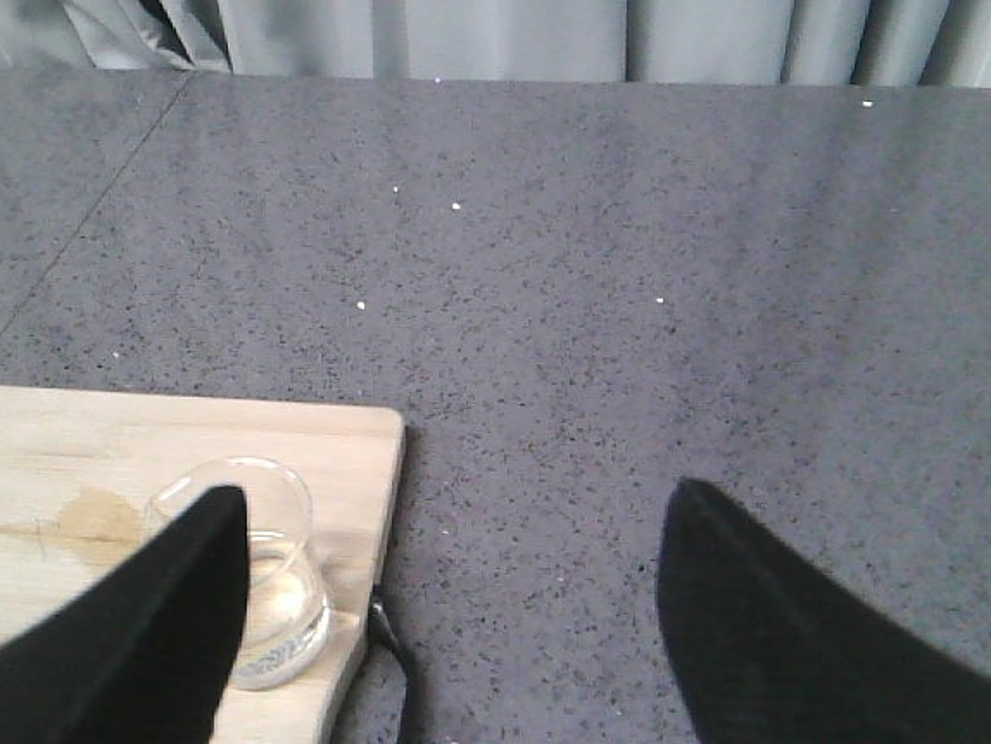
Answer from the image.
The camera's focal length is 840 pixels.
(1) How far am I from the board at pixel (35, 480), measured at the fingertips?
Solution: That's about 27.9 cm.
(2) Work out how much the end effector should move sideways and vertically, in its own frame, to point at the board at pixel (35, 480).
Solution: Shift 16.8 cm left and 10.9 cm down.
